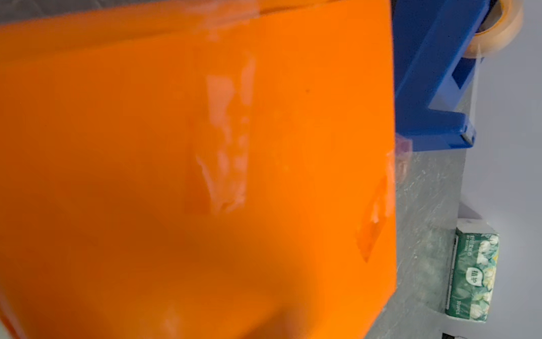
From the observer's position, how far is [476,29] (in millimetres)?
290

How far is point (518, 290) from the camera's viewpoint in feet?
2.099

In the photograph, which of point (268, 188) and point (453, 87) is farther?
point (453, 87)

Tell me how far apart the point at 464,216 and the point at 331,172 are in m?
0.638

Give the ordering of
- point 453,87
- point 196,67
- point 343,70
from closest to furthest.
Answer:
1. point 196,67
2. point 343,70
3. point 453,87

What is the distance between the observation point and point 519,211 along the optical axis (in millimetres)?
625

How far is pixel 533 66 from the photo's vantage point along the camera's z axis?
0.599 meters

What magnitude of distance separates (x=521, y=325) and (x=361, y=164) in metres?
0.691

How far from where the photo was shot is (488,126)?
631 mm

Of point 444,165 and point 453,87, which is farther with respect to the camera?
point 444,165

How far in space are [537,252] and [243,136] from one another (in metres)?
0.696

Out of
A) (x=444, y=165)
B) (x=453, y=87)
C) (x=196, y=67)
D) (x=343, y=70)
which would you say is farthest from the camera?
(x=444, y=165)

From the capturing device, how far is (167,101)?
0.214 ft

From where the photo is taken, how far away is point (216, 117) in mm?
74

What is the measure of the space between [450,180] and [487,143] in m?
0.144

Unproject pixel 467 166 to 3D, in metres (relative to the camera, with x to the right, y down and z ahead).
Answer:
(0.319, 0.000, 0.651)

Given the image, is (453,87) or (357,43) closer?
(357,43)

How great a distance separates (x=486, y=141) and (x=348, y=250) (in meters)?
0.600

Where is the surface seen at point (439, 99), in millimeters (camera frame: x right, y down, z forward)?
(122, -47, 292)

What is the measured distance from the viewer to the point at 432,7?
11.76 inches

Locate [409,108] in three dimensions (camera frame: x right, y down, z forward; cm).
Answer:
(10.1, -4.1, 29.3)

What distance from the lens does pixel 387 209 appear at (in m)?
0.149

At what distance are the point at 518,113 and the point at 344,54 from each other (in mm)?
610
